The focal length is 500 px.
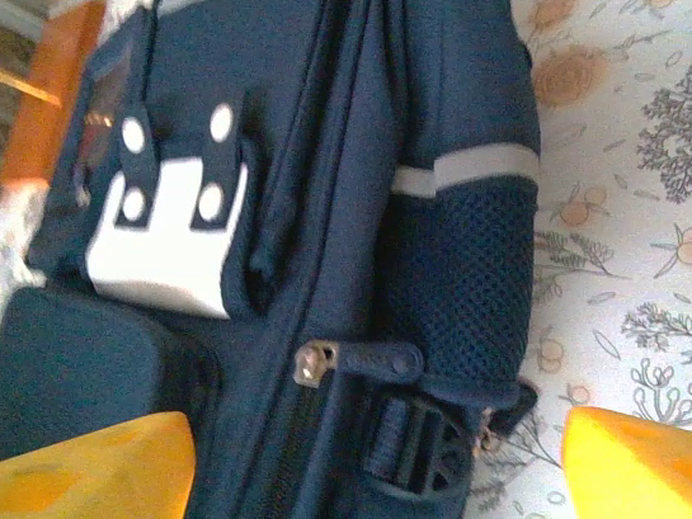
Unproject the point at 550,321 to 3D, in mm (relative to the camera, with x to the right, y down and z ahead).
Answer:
(88, 27, 208)

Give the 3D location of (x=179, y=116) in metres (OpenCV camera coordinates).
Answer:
(-0.078, -0.068, 0.235)

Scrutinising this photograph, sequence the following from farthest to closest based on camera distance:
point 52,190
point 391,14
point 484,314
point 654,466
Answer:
point 52,190 > point 391,14 > point 484,314 > point 654,466

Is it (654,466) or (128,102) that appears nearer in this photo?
(654,466)

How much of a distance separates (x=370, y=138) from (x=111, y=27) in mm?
495

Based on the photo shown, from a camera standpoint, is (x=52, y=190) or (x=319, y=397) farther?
(x=52, y=190)

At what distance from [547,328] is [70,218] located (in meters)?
0.269

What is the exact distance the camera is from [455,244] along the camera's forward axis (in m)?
0.167

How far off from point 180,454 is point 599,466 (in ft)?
0.237

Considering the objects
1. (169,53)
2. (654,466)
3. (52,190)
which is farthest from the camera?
(52,190)

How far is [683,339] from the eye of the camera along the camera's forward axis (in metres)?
0.178

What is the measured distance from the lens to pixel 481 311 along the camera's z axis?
158 millimetres

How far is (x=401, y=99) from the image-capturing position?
0.619 feet

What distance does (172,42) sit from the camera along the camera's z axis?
0.826ft

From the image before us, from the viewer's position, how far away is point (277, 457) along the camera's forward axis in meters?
0.164

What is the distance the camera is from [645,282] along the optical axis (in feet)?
0.619

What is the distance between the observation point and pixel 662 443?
2.85 inches

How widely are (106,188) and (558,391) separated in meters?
0.235

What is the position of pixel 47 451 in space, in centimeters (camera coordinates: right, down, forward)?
(-4.6, 2.9, 7.9)

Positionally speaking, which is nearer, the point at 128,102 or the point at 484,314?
the point at 484,314

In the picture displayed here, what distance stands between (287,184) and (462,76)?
7.3 cm

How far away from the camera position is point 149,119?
0.232 metres

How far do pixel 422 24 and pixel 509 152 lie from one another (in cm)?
6.6
